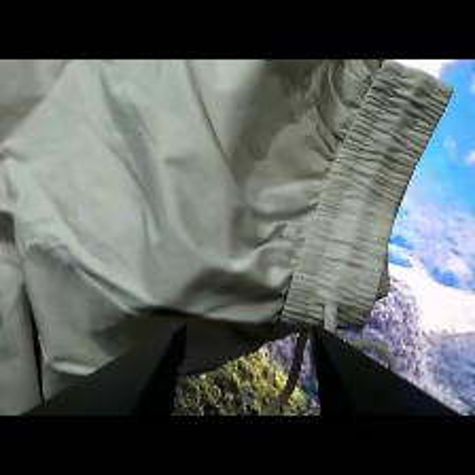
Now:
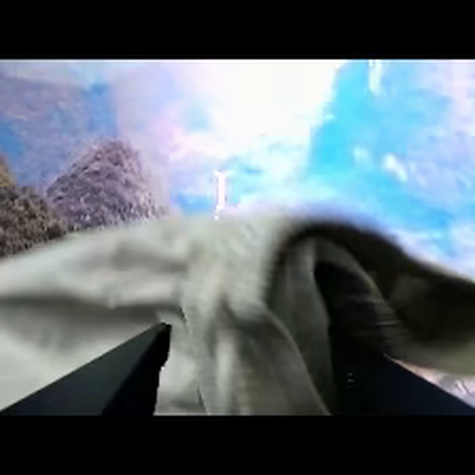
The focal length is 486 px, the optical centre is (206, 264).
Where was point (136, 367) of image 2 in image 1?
on the gripper
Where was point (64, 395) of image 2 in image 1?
on the gripper
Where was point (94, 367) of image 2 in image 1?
on the gripper
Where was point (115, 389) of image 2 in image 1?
on the gripper
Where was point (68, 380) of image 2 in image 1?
on the gripper
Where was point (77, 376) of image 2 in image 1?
on the gripper
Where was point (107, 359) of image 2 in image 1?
on the gripper
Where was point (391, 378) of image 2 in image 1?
on the gripper
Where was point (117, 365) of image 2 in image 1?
on the gripper
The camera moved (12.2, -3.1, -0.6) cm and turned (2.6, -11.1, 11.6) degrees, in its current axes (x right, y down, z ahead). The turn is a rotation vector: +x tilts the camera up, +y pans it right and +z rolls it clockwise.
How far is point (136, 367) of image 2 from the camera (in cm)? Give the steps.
Match in image 1: it moves with the camera, so can't triangulate
Depth ≈ 13.2 cm
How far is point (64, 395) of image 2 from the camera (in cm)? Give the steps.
Match in image 1: it moves with the camera, so can't triangulate
Depth ≈ 11.1 cm
